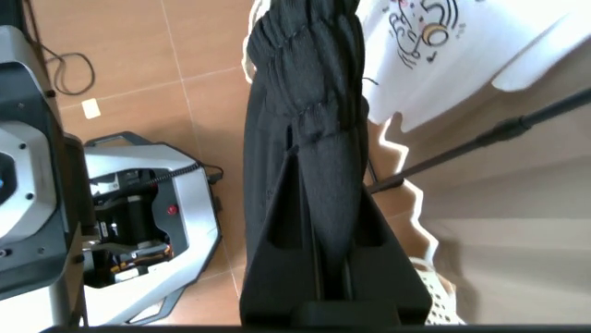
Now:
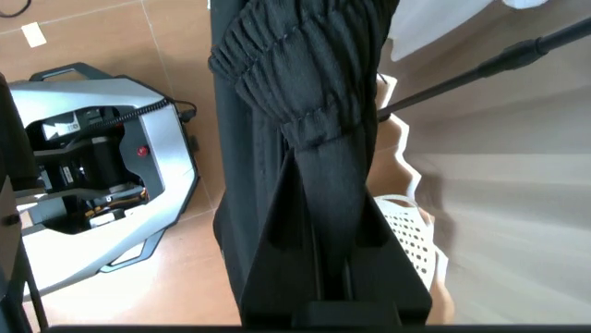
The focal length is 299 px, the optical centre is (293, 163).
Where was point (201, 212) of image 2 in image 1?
[220, 272]
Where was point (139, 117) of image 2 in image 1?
[172, 178]
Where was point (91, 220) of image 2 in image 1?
[116, 275]
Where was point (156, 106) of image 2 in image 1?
[188, 169]
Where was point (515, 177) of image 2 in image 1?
[531, 241]
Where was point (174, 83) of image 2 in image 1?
[203, 150]
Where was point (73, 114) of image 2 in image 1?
[115, 175]
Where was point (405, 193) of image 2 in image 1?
[423, 258]
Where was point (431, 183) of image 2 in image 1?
[449, 249]
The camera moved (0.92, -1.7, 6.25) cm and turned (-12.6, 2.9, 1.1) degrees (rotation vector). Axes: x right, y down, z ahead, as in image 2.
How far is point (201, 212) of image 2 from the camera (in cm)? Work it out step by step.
In image 1: (220, 272)
Lens distortion: small
Corrected for the turn = (220, 272) rotated by (12.6, -2.9, -1.1) degrees = (209, 204)
Shift in x = 209 − 201 = 8 px, too small to triangulate
Depth ≈ 111.9 cm
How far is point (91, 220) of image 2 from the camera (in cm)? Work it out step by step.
In image 1: (116, 275)
Lens distortion: small
Corrected for the turn = (116, 275) rotated by (12.6, -2.9, -1.1) degrees = (107, 210)
Shift in x = 107 − 91 = 16 px
Pixels from centre = 107 − 293 = -186 px
Depth = (focal length × move right − pixels from centre × move ahead) / shift = (299 × 0.92 − (-186) × 6.25) / 16 = (275.08 − (-1162.5)) / 16 = 1437.58 / 16 = 89.8 cm
